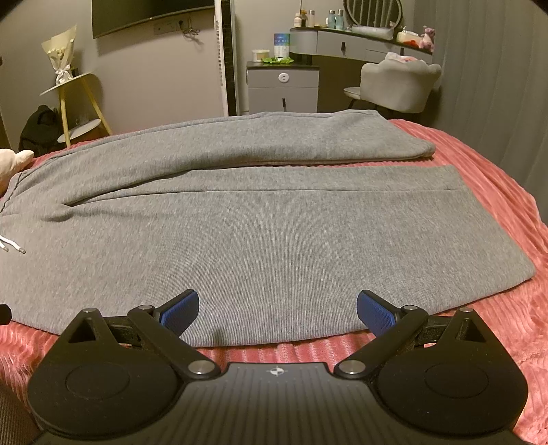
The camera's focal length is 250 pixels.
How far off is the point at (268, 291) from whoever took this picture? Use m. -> 0.220 m
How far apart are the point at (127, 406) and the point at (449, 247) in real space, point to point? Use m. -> 0.321 m
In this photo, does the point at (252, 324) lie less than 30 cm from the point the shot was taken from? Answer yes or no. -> Yes
